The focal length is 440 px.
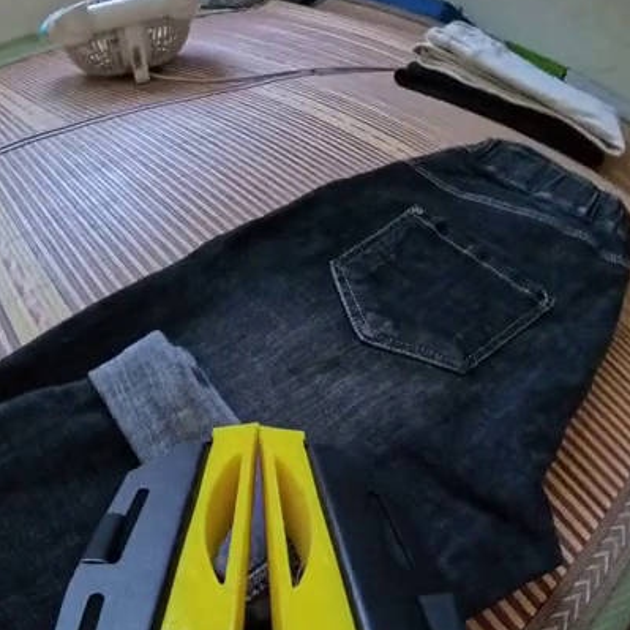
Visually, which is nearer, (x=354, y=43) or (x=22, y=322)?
(x=22, y=322)

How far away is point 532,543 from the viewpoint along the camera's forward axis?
26.8 cm

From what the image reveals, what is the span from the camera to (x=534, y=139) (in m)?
0.853

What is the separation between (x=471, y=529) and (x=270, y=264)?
0.912 feet

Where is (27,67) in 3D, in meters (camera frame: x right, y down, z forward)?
(-0.783, -0.782, 1.046)

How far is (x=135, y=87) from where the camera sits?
0.837 meters

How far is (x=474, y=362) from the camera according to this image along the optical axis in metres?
0.367

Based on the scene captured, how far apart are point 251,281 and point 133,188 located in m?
0.244

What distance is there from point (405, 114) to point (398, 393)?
0.654 metres

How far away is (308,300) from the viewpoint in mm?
382

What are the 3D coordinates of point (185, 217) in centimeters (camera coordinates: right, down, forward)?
(-13.9, -11.2, 47.8)

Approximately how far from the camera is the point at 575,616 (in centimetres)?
25.5

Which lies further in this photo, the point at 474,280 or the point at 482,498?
the point at 474,280

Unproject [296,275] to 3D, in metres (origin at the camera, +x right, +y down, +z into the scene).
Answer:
(-0.017, -0.036, 0.403)

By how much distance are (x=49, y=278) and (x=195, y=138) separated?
0.346m

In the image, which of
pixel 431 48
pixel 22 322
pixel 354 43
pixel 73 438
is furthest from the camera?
pixel 354 43

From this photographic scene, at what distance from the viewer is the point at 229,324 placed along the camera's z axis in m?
0.348

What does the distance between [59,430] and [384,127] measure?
0.693 m

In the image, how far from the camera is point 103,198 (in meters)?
0.496

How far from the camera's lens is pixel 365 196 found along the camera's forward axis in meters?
0.518

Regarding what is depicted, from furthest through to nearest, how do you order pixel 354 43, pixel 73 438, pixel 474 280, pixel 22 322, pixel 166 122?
1. pixel 354 43
2. pixel 166 122
3. pixel 474 280
4. pixel 22 322
5. pixel 73 438

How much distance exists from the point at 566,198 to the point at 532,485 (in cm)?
48.2

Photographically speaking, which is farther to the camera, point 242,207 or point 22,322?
point 242,207
